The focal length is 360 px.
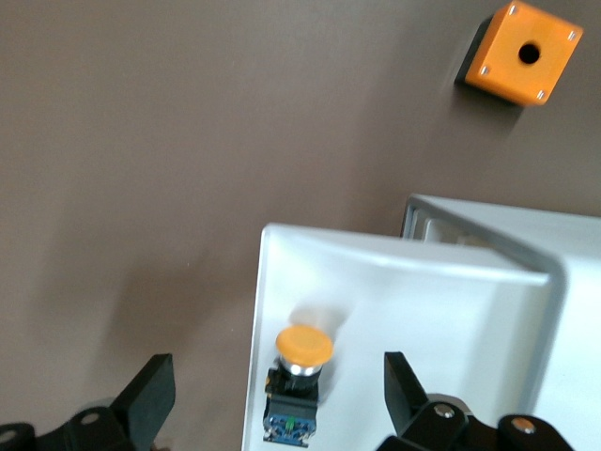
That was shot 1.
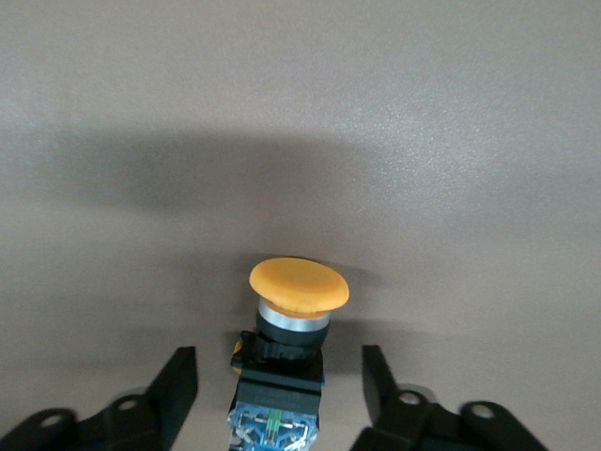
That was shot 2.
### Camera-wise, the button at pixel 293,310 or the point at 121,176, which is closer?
Closer: the button at pixel 293,310

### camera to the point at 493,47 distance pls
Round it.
The point at 493,47 sits about 5 inches away.

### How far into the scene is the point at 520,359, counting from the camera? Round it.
About 6 inches from the camera.

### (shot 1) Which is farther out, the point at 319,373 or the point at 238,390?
The point at 238,390 is deeper.

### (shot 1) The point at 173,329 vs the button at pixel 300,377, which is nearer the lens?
the button at pixel 300,377

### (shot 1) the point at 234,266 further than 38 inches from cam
no

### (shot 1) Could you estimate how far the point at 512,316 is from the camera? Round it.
Roughly 9 inches.

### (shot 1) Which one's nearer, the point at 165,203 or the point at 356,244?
Going with the point at 356,244.

